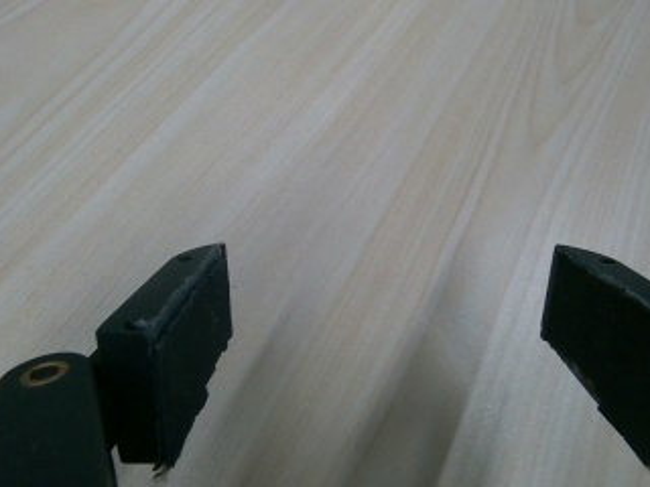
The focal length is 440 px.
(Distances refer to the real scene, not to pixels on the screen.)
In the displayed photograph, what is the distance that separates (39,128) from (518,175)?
0.546 ft

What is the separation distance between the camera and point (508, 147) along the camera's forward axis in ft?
0.531

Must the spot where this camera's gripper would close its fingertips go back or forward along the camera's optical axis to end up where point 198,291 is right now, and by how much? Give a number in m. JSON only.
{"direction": "back", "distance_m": 0.032}

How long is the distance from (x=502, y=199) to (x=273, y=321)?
3.51 inches

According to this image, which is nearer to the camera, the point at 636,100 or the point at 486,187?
the point at 486,187

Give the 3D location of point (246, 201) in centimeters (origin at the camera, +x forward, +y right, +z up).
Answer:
(14.5, -2.5, 1.3)

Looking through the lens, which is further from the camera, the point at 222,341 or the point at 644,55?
the point at 644,55

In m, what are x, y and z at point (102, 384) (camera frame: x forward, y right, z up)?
(0.069, -0.034, -0.021)

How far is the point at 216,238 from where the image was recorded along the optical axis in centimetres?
13.8

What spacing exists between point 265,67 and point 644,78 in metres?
0.164

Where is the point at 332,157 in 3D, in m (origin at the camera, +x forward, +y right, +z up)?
(0.155, 0.003, 0.030)

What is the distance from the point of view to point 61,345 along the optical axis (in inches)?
4.81

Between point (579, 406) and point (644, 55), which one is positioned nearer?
point (579, 406)

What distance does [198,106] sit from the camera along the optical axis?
0.526 feet

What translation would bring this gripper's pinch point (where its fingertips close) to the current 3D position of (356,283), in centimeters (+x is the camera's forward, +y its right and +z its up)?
(2.2, -0.6, -0.5)

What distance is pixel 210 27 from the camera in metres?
0.178

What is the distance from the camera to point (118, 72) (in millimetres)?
165

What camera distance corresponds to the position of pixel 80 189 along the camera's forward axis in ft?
0.469

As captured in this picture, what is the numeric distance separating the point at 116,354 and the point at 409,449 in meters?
0.081

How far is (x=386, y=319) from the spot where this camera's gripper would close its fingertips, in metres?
0.023

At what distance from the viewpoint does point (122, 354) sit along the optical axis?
0.220 ft

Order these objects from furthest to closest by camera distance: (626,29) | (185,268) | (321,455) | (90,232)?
1. (626,29)
2. (90,232)
3. (321,455)
4. (185,268)

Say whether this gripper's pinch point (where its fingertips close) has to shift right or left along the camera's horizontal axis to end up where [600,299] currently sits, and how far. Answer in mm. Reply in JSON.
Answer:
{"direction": "right", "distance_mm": 27}

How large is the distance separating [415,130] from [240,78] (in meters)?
0.068

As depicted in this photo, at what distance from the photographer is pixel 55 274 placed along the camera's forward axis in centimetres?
13.1

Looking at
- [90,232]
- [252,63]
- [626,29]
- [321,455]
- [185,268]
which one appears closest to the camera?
[185,268]

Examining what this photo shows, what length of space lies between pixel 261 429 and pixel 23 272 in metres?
0.082
